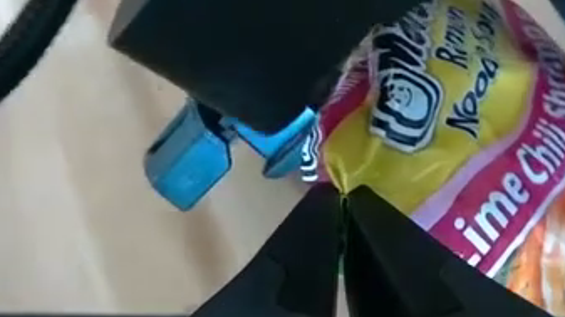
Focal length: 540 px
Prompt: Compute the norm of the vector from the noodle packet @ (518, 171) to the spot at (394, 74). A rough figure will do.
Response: 4 cm

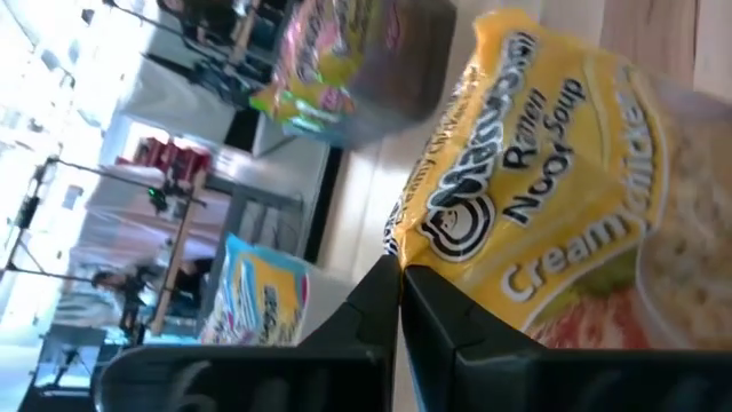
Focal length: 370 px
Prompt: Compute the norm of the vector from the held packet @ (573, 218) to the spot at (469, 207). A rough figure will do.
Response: 3 cm

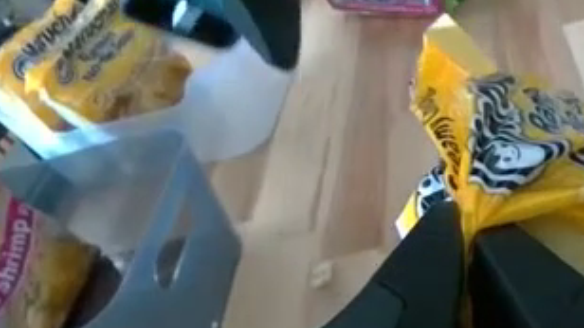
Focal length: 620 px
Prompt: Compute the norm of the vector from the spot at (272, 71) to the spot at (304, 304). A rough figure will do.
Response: 21 cm

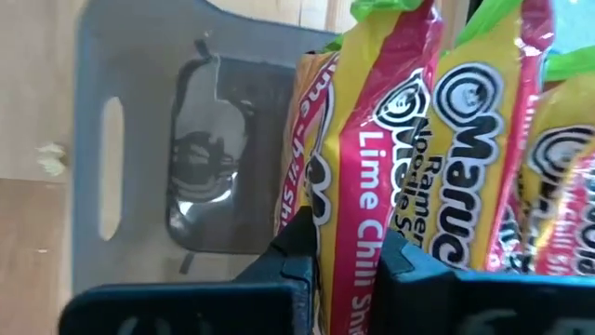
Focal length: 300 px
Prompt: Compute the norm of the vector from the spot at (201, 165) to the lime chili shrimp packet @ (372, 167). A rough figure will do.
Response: 14 cm

